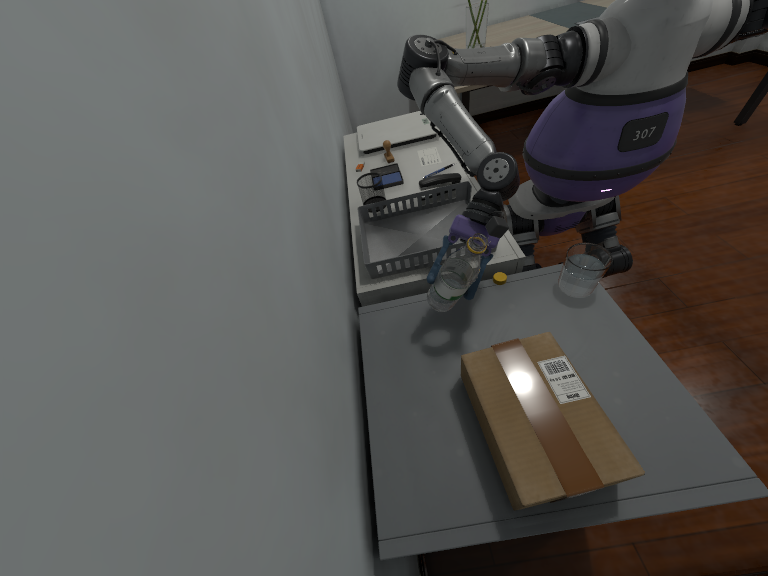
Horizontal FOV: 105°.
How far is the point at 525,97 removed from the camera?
2.845m

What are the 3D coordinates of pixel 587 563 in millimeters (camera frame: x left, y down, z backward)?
(-646, 875, -939)

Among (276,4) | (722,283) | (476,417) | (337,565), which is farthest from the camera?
(722,283)

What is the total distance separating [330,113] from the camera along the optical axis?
1.263m

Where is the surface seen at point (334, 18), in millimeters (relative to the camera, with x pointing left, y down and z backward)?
(378, -2056, -2256)

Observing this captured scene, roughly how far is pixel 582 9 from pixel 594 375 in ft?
9.827

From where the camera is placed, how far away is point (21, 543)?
9.5cm

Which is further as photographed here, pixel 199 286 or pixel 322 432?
pixel 322 432

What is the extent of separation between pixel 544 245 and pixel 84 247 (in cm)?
202.2

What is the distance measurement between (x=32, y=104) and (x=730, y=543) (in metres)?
1.686

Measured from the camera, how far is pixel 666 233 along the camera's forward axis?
1694 millimetres

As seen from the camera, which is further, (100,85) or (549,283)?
(549,283)

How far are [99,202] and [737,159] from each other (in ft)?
10.481

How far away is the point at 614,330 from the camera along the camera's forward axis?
58.5 cm

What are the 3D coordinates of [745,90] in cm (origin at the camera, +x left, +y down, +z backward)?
(-302.0, -165.0, -247.1)

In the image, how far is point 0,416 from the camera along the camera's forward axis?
0.316 ft

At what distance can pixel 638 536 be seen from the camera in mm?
956

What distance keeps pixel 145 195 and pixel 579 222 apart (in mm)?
1465

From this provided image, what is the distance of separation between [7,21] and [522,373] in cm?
57.5

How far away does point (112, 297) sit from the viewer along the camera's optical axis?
5.60 inches

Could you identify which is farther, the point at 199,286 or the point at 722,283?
the point at 722,283

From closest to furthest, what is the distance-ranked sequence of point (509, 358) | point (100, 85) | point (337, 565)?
point (100, 85) < point (337, 565) < point (509, 358)

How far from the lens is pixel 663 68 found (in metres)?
0.699
